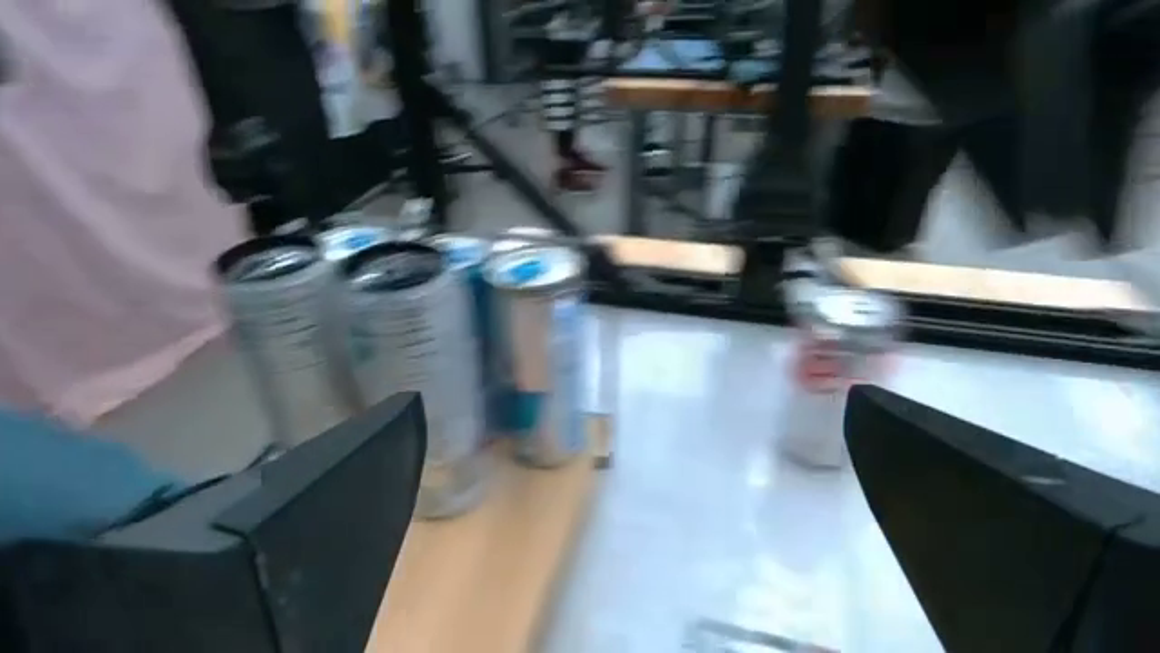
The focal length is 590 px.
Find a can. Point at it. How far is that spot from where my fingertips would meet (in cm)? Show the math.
Where the fingertips would meet: pixel (636, 427), depth: about 10.9 cm
Can: pixel (533, 274), depth: about 31.5 cm
Forward = object depth - fingertip depth = 31.5 - 10.9 = 20.6 cm
Right of the fingertips: about -3.5 cm
Down from the fingertips: about -4.6 cm
Straight-line distance = sqrt(forward^2 + right^2 + down^2) = sqrt(20.6^2 + (-3.5)^2 + (-4.6)^2) = 21.4 cm
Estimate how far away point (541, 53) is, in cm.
200.1
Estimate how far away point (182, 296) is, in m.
1.926
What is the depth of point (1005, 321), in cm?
57.8
